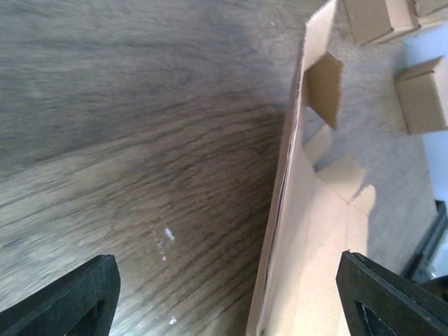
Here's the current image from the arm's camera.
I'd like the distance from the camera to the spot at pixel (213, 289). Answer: 0.227 m
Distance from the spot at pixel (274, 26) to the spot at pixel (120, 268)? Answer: 0.286 m
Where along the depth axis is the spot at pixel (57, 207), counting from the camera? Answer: 0.162 m
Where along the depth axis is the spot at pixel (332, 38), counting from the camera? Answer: 0.383 m
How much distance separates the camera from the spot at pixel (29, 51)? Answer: 0.160 m
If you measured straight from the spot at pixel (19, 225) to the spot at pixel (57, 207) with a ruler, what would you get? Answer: 0.020 m
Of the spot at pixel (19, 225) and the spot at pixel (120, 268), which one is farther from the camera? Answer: the spot at pixel (120, 268)
